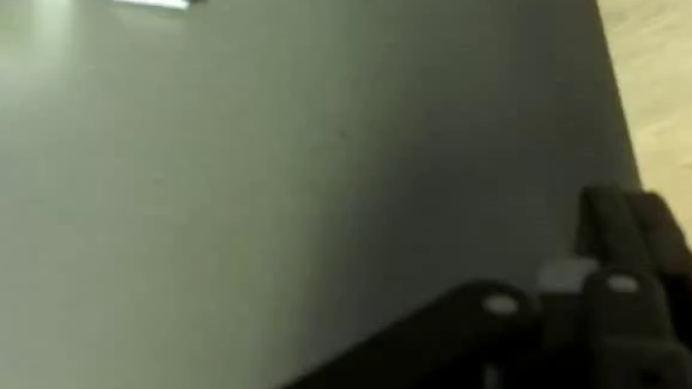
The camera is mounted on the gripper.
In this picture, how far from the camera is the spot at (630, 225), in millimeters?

145 mm

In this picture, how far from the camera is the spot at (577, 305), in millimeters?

122 mm

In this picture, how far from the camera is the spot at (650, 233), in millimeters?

142 mm

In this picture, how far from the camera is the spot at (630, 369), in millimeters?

96 mm

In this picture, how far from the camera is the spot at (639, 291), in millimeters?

121 mm

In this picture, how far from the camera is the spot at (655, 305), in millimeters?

118 mm

